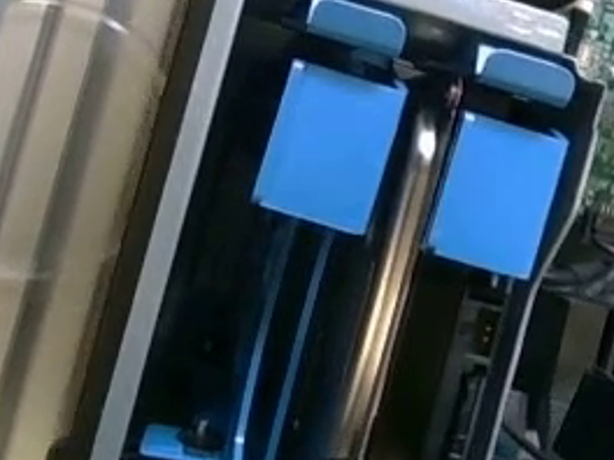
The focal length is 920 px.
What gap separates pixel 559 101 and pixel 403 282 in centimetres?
4.3

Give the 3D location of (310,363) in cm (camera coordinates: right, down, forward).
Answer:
(0.1, 2.6, 18.3)

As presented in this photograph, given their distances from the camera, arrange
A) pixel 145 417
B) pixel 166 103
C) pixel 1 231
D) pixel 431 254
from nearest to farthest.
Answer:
pixel 166 103 → pixel 431 254 → pixel 145 417 → pixel 1 231

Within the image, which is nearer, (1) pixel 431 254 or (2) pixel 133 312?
(2) pixel 133 312

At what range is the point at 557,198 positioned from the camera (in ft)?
0.552

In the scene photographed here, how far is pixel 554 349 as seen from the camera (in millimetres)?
236

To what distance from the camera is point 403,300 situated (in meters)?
0.170

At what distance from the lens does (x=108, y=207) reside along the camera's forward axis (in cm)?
31.7

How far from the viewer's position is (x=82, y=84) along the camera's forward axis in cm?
31.2

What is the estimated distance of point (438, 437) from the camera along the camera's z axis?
0.564 feet

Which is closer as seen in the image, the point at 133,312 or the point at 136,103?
the point at 133,312

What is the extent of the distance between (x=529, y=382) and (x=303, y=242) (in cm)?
9.0

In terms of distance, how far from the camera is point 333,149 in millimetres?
160

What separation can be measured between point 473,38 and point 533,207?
33 millimetres

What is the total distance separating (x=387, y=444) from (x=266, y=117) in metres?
0.066

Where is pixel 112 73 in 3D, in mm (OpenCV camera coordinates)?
(-66, -54, 313)

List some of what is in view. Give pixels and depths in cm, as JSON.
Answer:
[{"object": "disk", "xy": [412, 252], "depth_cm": 16.9}]

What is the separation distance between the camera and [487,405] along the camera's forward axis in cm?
17.3
